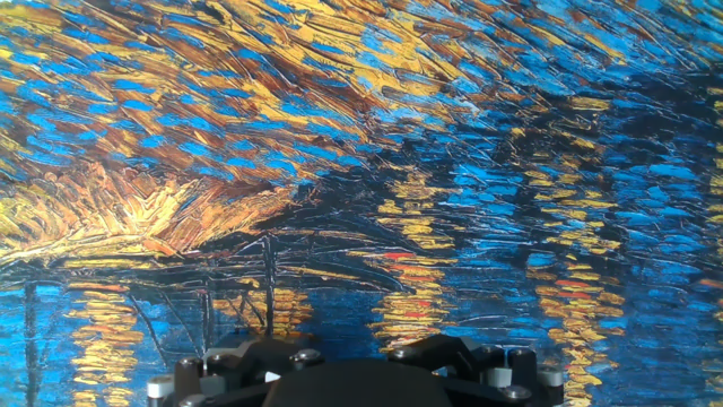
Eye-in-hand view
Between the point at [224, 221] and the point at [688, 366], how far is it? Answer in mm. 411
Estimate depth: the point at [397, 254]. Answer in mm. 430
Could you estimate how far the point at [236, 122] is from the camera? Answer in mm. 427
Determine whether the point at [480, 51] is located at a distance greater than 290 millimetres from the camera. Yes.
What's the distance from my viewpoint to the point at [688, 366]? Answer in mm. 434
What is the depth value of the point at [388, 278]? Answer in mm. 430
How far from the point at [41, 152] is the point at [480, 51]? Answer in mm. 375
